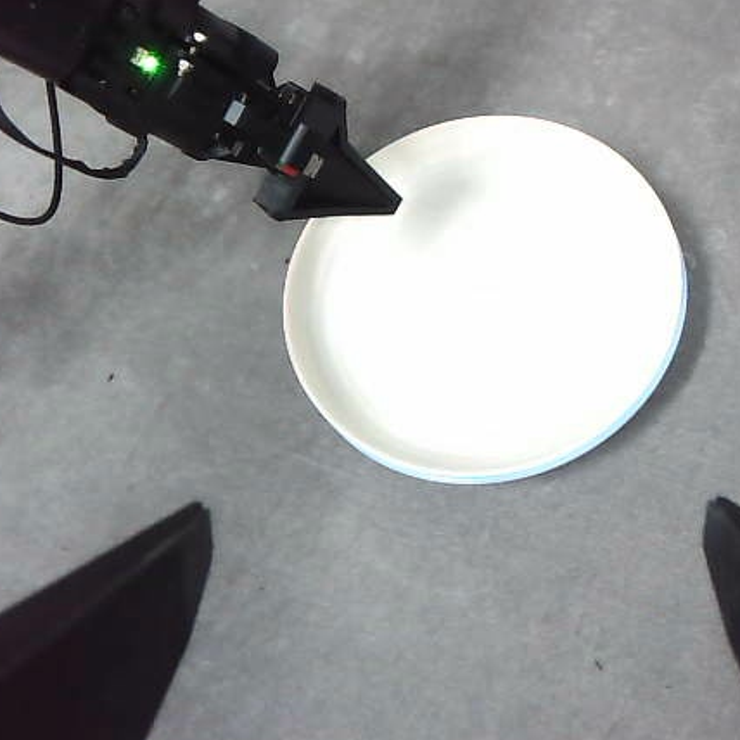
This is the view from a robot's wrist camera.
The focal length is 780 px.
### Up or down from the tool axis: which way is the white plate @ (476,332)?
Down

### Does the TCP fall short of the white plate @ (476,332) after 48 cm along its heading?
No

